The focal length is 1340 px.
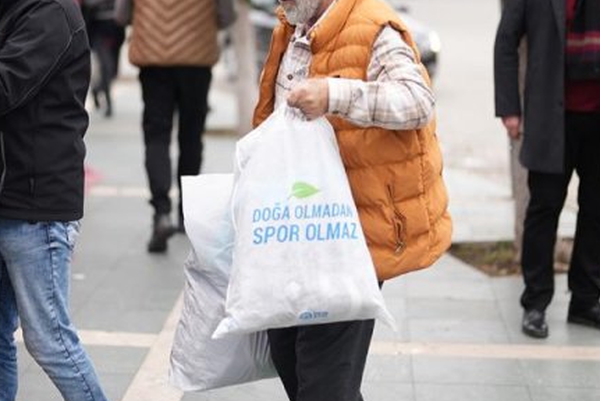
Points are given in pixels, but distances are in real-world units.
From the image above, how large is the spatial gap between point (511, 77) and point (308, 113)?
8.74 feet

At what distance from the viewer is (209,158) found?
37.0 ft

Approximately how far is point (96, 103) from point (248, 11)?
2.27 meters

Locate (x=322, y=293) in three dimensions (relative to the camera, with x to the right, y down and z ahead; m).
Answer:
(0.06, 0.24, 3.47)

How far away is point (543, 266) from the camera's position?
19.6 feet

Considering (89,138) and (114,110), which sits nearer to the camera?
(89,138)

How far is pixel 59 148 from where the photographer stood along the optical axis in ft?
12.4

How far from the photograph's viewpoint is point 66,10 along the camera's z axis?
3.75 metres

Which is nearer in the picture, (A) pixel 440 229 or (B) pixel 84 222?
(A) pixel 440 229

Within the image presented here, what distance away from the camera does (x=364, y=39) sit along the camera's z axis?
3541mm

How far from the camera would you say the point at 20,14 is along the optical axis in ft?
12.2

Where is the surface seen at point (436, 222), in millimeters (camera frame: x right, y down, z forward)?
(377, 59, 3746)

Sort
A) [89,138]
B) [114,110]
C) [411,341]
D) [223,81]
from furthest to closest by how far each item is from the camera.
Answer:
[223,81], [114,110], [89,138], [411,341]

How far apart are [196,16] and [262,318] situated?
4.34 meters

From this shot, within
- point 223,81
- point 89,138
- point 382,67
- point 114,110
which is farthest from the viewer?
point 223,81

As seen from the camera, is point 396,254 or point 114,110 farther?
point 114,110

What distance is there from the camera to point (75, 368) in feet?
12.7

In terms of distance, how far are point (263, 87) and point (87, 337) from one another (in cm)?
231

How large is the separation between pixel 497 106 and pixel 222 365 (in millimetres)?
2393

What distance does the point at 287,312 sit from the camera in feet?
11.4

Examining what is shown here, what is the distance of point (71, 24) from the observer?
376cm

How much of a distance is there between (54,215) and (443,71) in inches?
688

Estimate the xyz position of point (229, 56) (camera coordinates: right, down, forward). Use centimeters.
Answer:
(-109, -222, 2059)
